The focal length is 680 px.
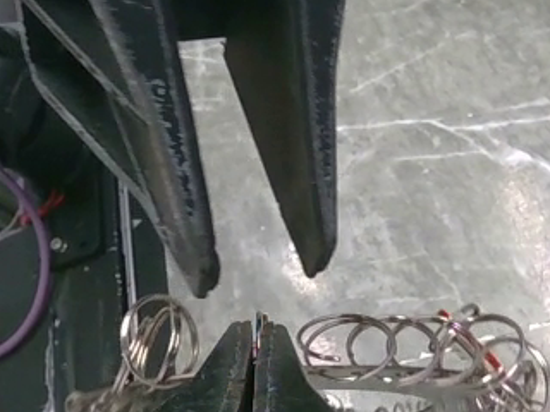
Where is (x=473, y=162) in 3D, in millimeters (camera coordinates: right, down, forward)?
(133, -29, 454)

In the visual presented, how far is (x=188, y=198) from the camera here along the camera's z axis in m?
0.137

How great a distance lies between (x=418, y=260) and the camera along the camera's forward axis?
0.438 meters

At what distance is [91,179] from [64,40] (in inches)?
16.66

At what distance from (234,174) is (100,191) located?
0.390 feet

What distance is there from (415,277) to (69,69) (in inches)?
12.06

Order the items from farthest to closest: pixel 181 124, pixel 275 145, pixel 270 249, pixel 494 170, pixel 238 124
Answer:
pixel 238 124
pixel 270 249
pixel 494 170
pixel 275 145
pixel 181 124

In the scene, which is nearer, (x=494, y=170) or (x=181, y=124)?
(x=181, y=124)

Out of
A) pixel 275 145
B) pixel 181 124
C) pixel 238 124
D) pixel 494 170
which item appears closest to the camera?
pixel 181 124

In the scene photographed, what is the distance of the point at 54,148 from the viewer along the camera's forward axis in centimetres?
54.7

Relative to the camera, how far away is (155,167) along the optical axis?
14.2 centimetres

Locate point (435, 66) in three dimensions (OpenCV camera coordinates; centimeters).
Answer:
(11.7, -10.2, 50.0)

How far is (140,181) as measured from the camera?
0.158m

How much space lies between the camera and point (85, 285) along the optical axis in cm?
53.1

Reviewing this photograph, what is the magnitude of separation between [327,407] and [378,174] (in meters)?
0.392

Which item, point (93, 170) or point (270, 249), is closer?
point (270, 249)

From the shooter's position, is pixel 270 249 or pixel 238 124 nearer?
pixel 270 249

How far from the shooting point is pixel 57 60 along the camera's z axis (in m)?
0.175

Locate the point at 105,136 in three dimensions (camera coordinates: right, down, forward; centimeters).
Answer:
(-4.1, -1.7, 16.6)

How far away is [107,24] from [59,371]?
1.397 feet

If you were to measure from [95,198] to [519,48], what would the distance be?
0.345 metres

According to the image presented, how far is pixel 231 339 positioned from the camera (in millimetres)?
131

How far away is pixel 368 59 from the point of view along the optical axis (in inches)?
20.68
